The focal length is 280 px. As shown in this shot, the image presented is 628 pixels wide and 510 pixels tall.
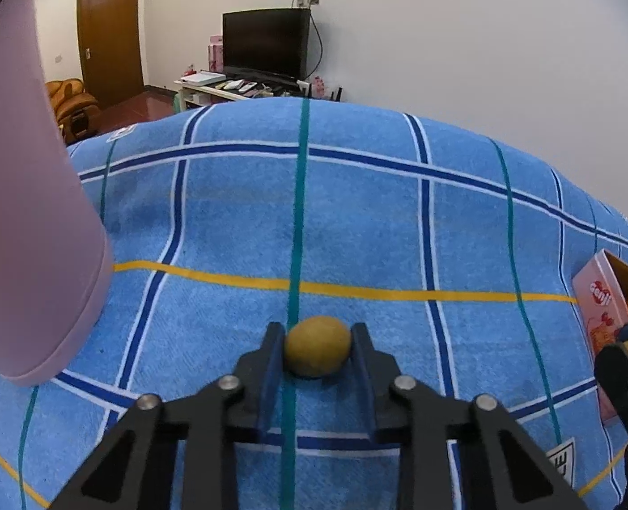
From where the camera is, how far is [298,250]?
0.483ft

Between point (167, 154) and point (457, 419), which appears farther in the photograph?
point (167, 154)

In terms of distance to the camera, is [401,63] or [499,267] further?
[401,63]

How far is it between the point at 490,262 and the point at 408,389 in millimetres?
132

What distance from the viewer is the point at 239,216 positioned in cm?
15.1

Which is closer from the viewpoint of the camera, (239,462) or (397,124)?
(239,462)

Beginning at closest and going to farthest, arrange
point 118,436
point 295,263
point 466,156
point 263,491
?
1. point 118,436
2. point 263,491
3. point 295,263
4. point 466,156

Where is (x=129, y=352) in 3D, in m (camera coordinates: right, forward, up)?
(-0.088, 0.102, -0.046)

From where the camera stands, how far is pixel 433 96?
1022 millimetres

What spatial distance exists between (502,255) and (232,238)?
0.181m

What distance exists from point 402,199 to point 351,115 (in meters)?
0.068

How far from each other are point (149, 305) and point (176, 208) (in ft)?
0.212

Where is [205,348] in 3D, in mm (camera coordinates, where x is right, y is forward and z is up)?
(-49, 111, -42)

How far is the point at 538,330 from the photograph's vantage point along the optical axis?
0.137 metres

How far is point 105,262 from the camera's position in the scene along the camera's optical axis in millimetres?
131

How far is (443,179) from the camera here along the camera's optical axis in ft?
0.535

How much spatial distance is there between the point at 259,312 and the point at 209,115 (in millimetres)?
136

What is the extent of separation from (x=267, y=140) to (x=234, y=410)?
0.145m

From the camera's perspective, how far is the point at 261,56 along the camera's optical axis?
52.60 inches

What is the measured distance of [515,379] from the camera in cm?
11.5

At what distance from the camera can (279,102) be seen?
172 millimetres

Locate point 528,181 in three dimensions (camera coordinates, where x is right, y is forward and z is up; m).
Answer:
(0.181, 0.172, 0.064)

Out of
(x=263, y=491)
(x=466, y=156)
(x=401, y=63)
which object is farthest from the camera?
(x=401, y=63)
